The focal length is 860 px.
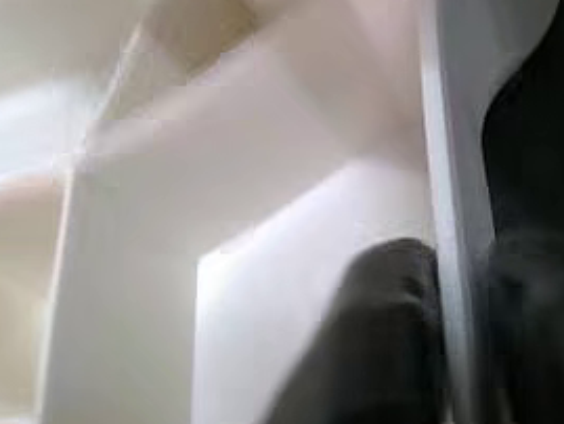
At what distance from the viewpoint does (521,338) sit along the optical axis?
70mm

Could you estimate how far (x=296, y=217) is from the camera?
16.0 centimetres

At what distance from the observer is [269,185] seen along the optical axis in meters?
0.160

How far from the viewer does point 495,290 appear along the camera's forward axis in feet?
0.263

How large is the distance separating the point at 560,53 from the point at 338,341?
98 millimetres

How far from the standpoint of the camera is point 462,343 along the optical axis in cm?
8.1

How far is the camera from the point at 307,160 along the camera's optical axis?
0.158m

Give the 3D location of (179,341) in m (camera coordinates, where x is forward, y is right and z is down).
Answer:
(0.152, -0.017, 0.022)

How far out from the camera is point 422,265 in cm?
8.8

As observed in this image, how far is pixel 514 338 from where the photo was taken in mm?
70

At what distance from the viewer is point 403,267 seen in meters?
0.087

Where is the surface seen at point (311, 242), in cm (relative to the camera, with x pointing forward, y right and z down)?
(15.5, 0.6, 0.6)

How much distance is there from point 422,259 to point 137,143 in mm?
69

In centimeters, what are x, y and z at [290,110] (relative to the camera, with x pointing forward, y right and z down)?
(15.1, 0.2, -1.8)
